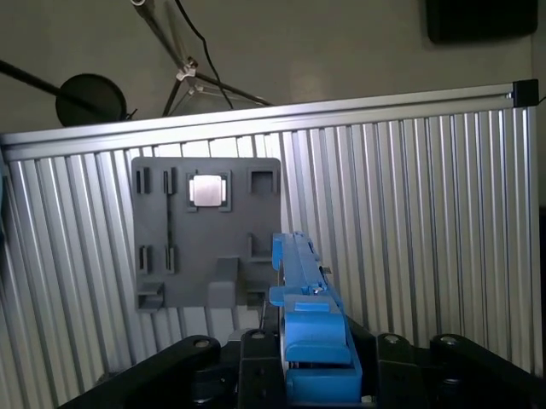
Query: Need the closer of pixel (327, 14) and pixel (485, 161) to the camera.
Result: pixel (485, 161)
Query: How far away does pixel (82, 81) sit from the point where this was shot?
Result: 117.2 centimeters
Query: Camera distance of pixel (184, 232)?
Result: 47.5 centimeters
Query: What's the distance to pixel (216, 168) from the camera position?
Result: 47.3 centimeters
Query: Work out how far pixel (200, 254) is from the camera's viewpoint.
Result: 47.9 centimeters
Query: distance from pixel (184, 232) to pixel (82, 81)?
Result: 100.6 centimeters
